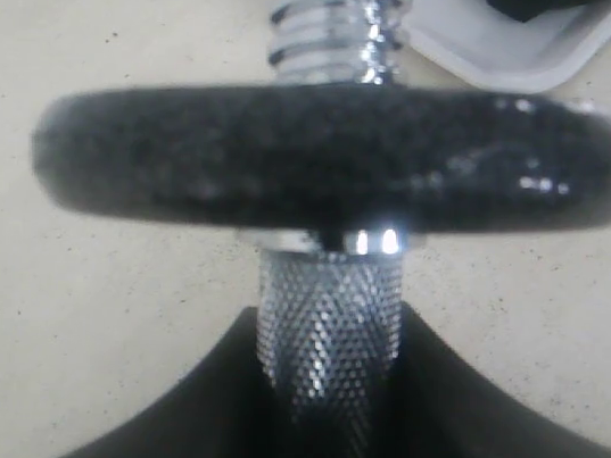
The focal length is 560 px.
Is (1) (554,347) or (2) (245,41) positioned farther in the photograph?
(2) (245,41)

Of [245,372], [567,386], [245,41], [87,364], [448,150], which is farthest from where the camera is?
[245,41]

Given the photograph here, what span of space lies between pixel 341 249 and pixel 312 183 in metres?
0.022

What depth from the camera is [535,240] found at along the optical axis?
0.226 m

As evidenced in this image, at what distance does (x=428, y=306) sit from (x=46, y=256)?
0.174 meters

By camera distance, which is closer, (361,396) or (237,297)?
(361,396)

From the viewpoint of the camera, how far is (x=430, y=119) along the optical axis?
0.223 ft

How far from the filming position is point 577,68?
0.259 metres

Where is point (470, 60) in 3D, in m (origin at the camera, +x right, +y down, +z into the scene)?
(0.081, -0.082, 0.272)

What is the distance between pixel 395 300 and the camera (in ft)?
0.319

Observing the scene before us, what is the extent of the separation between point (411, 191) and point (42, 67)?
0.311 metres

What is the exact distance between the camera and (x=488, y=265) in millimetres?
225

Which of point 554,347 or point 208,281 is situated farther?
point 208,281

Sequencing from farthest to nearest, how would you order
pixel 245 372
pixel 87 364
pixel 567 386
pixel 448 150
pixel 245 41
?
pixel 245 41, pixel 87 364, pixel 567 386, pixel 245 372, pixel 448 150

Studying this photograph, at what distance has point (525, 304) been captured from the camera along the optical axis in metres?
0.216

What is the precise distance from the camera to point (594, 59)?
0.852ft

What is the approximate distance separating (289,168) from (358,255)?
0.088 ft

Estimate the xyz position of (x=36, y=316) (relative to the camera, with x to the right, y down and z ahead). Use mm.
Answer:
(-117, 38, 250)

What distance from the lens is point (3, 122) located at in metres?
0.306

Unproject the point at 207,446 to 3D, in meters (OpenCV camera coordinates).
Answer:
(-0.012, 0.026, 0.069)

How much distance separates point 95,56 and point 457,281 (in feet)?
0.765

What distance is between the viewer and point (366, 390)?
0.308 feet

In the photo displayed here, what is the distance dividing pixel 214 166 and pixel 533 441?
51mm
